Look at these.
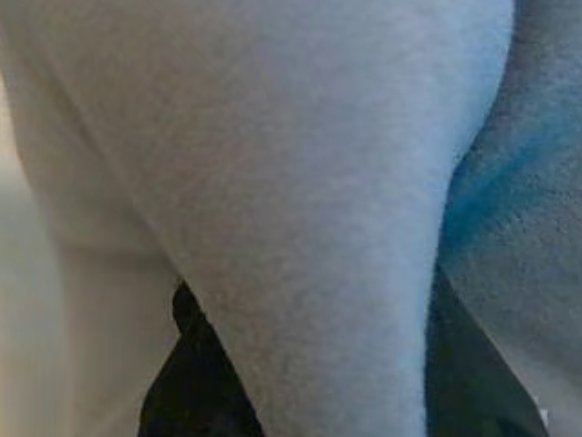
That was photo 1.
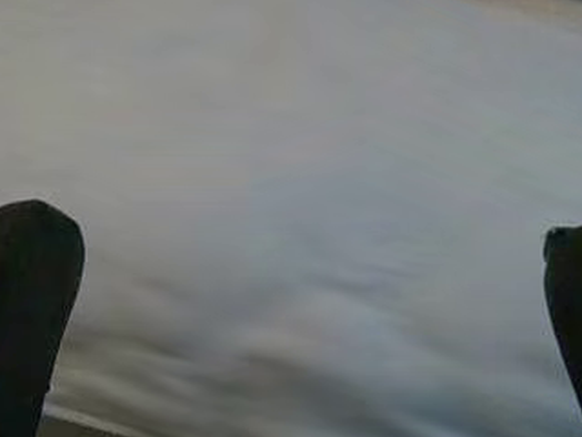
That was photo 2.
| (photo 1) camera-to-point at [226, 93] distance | 6 cm |
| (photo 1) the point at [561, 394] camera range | 10 cm |
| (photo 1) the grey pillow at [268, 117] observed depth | 6 cm |
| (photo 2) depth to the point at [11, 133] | 44 cm |
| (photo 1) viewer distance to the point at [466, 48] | 7 cm |
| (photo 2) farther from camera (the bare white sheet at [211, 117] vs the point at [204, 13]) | The point at [204, 13] |
